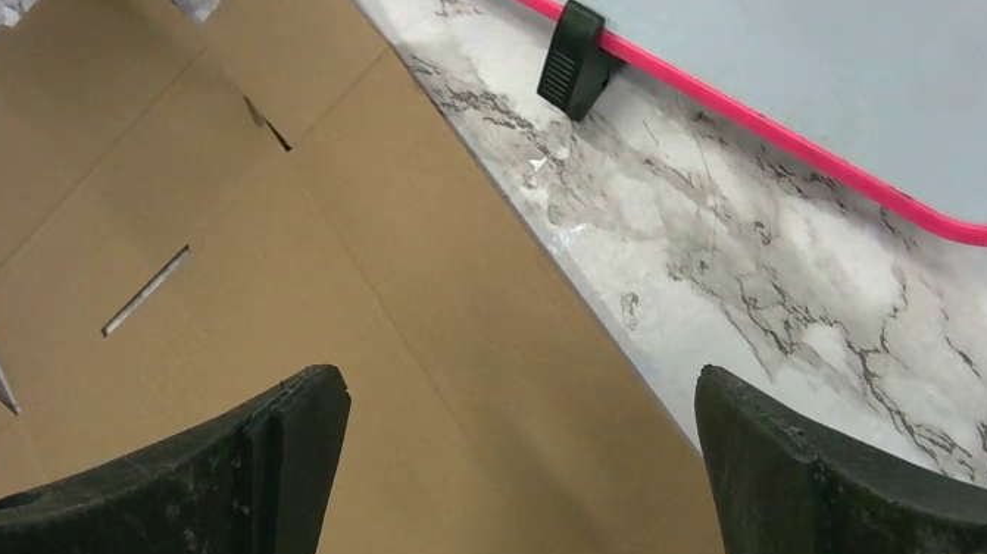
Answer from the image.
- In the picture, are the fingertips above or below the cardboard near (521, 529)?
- above
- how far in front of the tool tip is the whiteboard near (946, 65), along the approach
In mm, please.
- 47 mm
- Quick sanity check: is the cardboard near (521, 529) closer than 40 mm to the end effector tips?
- no
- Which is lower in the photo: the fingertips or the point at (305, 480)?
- the point at (305, 480)
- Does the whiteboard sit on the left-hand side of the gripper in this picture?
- no
